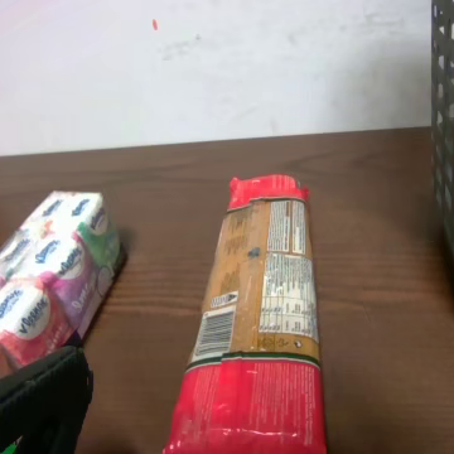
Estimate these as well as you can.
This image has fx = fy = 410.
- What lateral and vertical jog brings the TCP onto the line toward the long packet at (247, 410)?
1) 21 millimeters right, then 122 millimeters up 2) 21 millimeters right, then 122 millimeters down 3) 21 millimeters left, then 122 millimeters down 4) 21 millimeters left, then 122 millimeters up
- 3
